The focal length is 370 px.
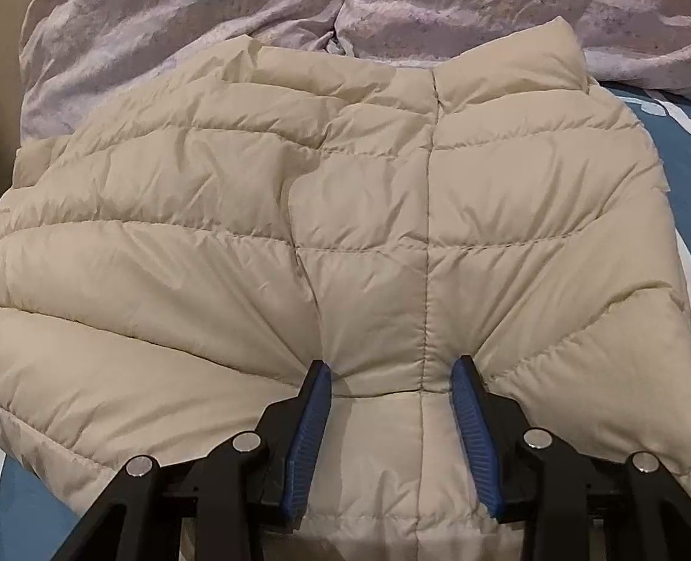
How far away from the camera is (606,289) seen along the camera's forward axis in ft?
0.29

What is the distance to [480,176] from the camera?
0.397ft

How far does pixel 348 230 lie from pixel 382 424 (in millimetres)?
64

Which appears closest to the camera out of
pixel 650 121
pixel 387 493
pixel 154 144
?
pixel 387 493

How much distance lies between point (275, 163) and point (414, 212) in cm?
5.5

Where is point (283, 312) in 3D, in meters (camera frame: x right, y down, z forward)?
(-0.020, 0.010, 0.119)

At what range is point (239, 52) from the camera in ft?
0.56

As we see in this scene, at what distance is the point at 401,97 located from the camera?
159mm

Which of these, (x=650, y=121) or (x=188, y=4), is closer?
(x=650, y=121)

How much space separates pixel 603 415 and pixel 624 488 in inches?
1.09

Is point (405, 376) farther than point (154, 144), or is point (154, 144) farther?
point (154, 144)

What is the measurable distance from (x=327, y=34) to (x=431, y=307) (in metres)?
0.40

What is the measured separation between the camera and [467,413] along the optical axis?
0.09 meters

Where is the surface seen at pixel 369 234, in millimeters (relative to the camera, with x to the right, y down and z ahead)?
(8, -15, 124)

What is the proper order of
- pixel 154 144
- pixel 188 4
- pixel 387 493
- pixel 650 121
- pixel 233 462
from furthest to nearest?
pixel 188 4, pixel 650 121, pixel 154 144, pixel 387 493, pixel 233 462

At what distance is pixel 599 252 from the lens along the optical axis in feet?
0.31

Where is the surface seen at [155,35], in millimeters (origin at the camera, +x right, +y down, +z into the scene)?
(-259, -313, 363)

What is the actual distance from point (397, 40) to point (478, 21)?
90 mm

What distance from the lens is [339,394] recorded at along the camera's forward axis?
4.63 inches

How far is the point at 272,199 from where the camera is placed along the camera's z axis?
13.1 cm

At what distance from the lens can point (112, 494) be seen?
5.4 cm

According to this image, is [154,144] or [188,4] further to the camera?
[188,4]

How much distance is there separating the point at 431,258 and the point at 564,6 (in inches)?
13.88
